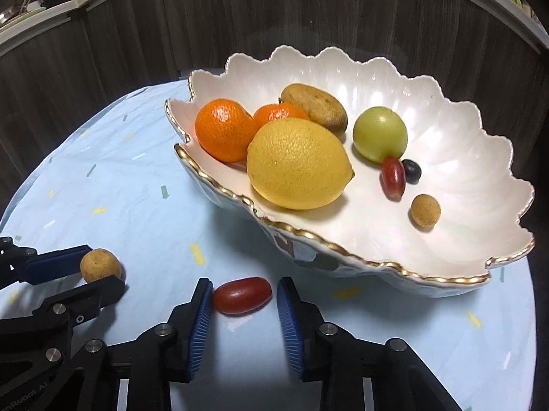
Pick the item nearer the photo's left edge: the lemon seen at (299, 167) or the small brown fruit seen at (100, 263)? The small brown fruit
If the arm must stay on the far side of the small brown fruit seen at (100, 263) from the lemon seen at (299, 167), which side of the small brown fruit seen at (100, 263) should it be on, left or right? Left
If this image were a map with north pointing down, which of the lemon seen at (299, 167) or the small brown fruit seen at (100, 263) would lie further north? The small brown fruit
